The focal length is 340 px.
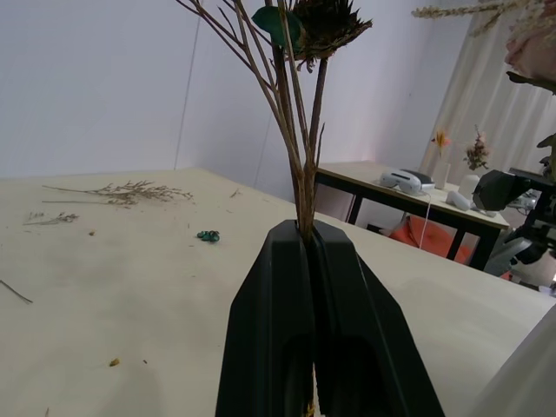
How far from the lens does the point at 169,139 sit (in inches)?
31.77

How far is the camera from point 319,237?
3.16 inches

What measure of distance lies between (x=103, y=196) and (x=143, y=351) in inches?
14.13

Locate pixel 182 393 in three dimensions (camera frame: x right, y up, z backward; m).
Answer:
(-0.058, -0.116, -0.215)

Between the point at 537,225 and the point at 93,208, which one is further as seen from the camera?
the point at 93,208

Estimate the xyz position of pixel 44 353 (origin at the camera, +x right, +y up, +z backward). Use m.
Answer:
(-0.150, -0.093, -0.221)

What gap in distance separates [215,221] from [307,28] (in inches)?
18.11

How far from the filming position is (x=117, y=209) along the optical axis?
1.623 feet

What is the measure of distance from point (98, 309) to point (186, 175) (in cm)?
57.8

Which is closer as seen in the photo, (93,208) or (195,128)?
(93,208)

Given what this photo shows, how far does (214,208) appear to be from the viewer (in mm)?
616

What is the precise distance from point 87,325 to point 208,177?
0.622 metres

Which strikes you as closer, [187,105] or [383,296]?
[383,296]

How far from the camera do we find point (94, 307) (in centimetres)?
27.9

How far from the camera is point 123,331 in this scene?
25.8 cm

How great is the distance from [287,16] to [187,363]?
227 millimetres

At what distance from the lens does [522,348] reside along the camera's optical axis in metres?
0.152

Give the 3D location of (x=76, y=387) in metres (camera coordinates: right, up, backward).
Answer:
(-0.118, -0.106, -0.202)

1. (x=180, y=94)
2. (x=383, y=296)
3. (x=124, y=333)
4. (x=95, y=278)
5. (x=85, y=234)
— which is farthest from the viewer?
(x=180, y=94)

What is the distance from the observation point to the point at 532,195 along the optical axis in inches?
10.69

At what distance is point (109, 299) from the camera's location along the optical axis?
293mm

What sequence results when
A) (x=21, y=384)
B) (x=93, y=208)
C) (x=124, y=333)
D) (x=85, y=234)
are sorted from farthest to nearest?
(x=93, y=208), (x=85, y=234), (x=124, y=333), (x=21, y=384)

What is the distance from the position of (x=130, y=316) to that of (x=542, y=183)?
33.2cm
